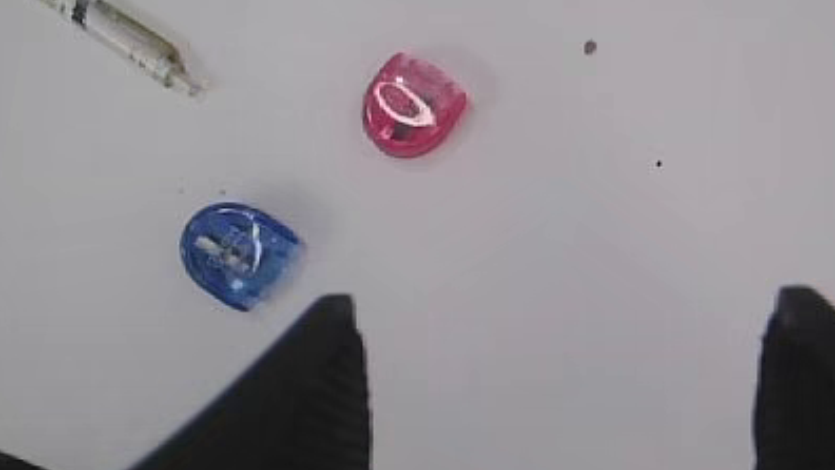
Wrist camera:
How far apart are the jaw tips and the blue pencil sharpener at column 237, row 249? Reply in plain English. Something like 316 millimetres.
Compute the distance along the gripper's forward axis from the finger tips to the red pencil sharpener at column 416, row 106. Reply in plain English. 284 millimetres along the approach axis.
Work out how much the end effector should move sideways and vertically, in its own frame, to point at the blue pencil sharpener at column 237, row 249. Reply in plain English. It's 122 millimetres to the left and 148 millimetres down.
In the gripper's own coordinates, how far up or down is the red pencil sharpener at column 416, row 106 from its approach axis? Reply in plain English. For the arm to point straight at the red pencil sharpener at column 416, row 106, its up/down shift in the end effector's frame is 102 millimetres down.
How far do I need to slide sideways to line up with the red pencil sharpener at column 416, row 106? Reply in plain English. Something like 53 millimetres to the left.
